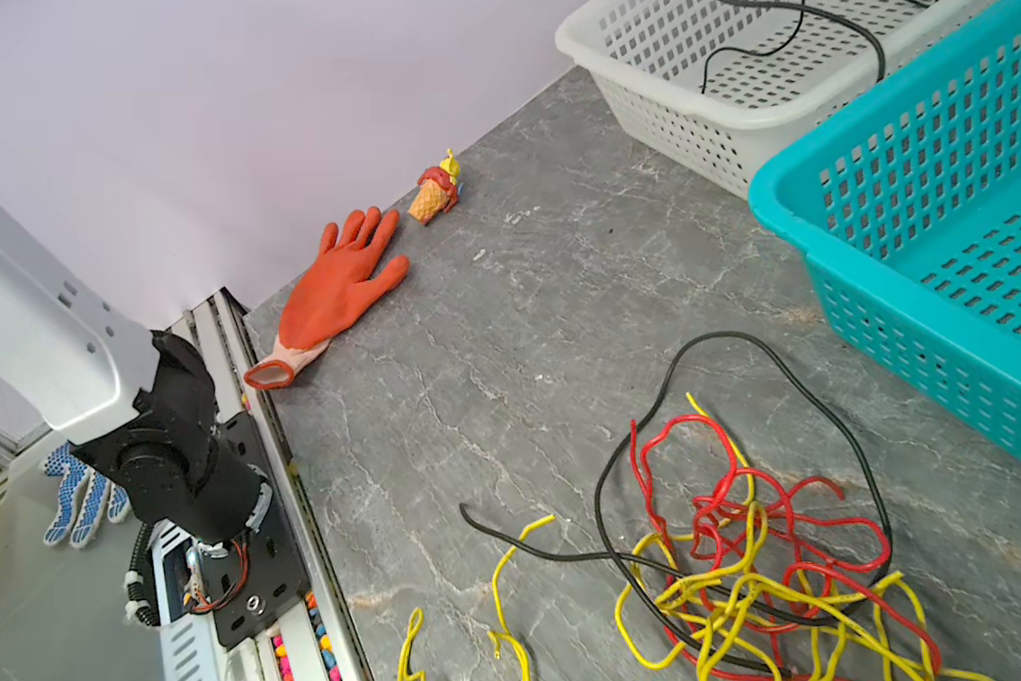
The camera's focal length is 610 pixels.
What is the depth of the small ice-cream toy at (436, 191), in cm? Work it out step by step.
Real span ≈ 6.4 cm
Opposite edges: (411, 214), (460, 170)
Span in the image = √((460 - 411)² + (214 - 170)²) = 66 px
Depth = focal length · real span / span in the image = 610 · 6.4 / 66 = 59.2 cm
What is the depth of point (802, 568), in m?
0.29
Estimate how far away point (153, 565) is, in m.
0.50
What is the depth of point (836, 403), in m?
0.35
